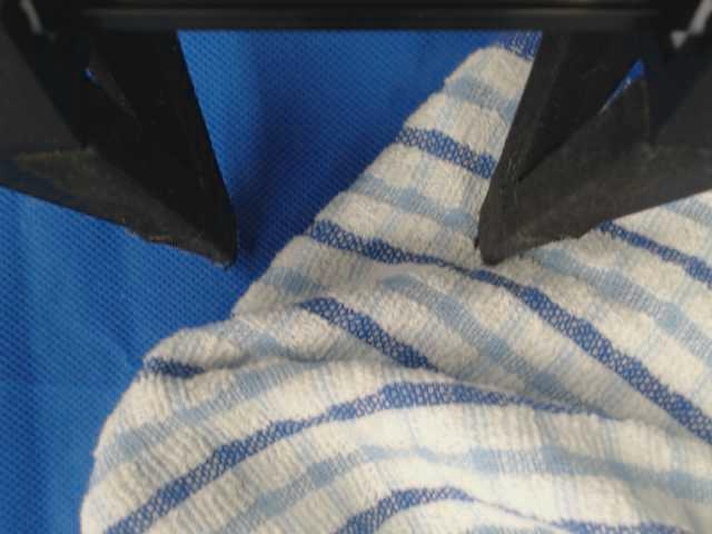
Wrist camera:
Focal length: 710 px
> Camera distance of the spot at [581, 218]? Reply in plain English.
From the viewpoint of this photo, the spot at [581, 218] is 126 millimeters away.
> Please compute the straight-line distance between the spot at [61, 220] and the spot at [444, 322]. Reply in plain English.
The distance from the spot at [61, 220] to the spot at [444, 322] is 95 millimeters.
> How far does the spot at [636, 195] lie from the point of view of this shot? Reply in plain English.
The z-distance from the camera to the spot at [636, 195] is 112 millimeters.
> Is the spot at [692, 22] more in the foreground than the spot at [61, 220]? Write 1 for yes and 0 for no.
1
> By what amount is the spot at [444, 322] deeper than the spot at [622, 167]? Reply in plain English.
Seen from the camera, the spot at [444, 322] lies further off than the spot at [622, 167] by about 43 millimeters.
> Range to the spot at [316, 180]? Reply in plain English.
From the viewpoint of this photo, the spot at [316, 180] is 173 millimeters away.
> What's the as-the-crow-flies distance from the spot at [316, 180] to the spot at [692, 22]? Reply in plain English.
The direct distance between the spot at [316, 180] and the spot at [692, 22] works out to 103 millimeters.
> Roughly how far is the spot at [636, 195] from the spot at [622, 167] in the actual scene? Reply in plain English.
The real-world distance between the spot at [636, 195] and the spot at [622, 167] is approximately 14 millimeters.
